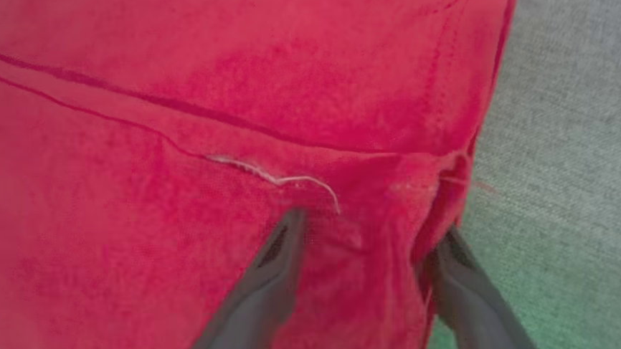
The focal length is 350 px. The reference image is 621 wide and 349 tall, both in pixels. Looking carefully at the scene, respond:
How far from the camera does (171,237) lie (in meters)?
0.109

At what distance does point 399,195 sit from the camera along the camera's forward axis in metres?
0.094

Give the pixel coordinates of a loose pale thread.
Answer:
(275,179)

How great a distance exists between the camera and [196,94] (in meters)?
0.117

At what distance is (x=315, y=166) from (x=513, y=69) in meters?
0.070

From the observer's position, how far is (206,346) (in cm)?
6.7

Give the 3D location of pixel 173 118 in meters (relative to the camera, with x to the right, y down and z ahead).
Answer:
(-0.043, -0.018, 0.117)

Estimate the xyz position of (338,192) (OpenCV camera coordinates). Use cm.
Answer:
(0.8, 0.5, 10.0)

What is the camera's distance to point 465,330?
0.069 metres

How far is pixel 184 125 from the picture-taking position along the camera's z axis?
11.5 cm

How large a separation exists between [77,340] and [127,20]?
0.105 metres

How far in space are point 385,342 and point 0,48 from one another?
0.170m

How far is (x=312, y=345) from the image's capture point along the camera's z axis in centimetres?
9.5

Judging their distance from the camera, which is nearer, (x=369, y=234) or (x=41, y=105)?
(x=369, y=234)

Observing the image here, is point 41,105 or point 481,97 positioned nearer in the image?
point 481,97

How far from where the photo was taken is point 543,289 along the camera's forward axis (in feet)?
0.295

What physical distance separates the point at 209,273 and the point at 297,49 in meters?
0.073

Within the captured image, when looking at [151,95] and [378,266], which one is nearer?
[378,266]
